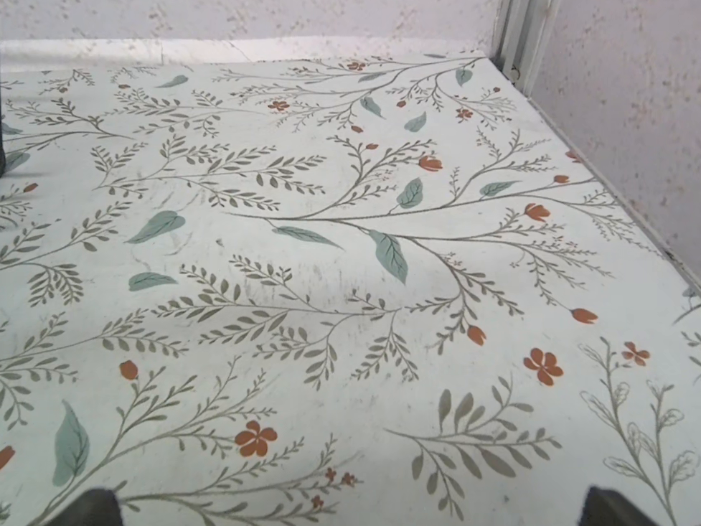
How far back from the lens is the spot at pixel column 670, row 452? A rough figure will do. Tell me briefly.
About 0.19 metres.
Depth reading at the spot at pixel column 161, row 91? A rough figure will do. Tell me briefly.
It's about 0.37 metres away.
Please tell me whether the spot at pixel column 598, row 304 or the spot at pixel column 694, row 422 is farther from the camera. Tell me briefly.
The spot at pixel column 598, row 304 is the more distant one.
From where this photo was taken, how far away is the spot at pixel column 167, row 53? A rough figure will do. Tell me briefly.
About 0.44 metres.
What's the length of the vector from the spot at pixel column 670, row 452 to the spot at pixel column 694, row 422? A rough figure will do. Tell me briefly.
Just about 0.02 metres.
The spot at pixel column 123, row 237: less than 0.1 metres from camera?
no
how far away is the spot at pixel column 468, row 371 from the camera in this shot
A rough figure will do. Tell me briefly.
That's 0.21 metres.
